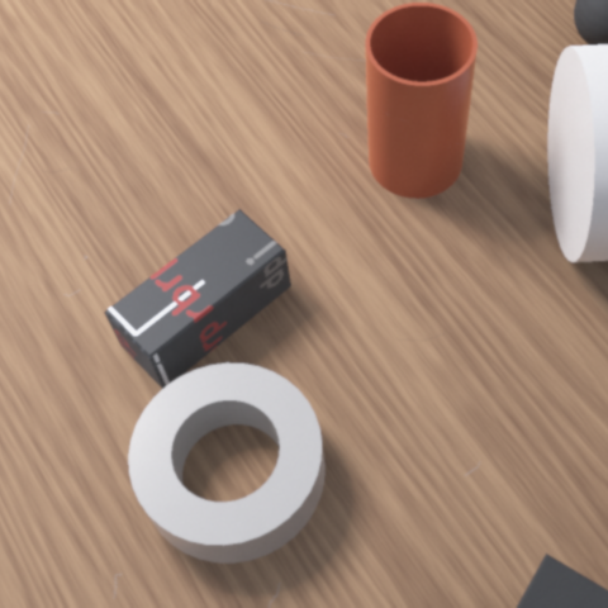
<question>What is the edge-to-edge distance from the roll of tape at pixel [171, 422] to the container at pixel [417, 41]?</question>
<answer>88 millimeters.</answer>
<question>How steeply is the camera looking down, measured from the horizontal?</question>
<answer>60 deg.</answer>
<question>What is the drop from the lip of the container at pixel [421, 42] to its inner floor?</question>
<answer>58 millimeters.</answer>
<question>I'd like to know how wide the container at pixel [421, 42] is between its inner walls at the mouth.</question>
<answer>33 millimeters.</answer>
